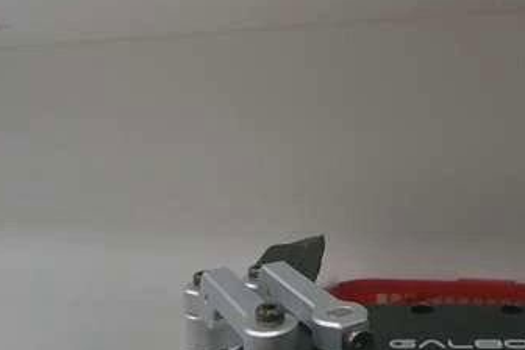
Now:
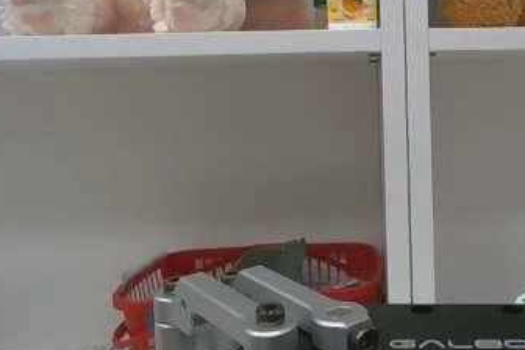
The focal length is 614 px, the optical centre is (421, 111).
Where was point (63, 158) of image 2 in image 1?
[220, 144]
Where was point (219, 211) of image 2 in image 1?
[411, 226]
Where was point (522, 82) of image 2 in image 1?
out of view
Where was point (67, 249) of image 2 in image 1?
[224, 262]
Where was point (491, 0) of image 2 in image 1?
out of view
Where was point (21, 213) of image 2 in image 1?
[174, 212]
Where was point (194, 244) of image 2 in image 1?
[377, 270]
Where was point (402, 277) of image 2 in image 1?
out of view
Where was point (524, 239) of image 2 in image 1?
out of view
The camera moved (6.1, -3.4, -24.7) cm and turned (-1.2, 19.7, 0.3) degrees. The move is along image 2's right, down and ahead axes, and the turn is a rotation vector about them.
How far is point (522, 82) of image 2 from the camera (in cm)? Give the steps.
Same point in image 1: out of view, so can't triangulate
Depth by eye ≈ 74.4 cm
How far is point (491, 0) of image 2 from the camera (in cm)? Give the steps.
Same point in image 1: out of view, so can't triangulate
Depth by eye ≈ 50.4 cm
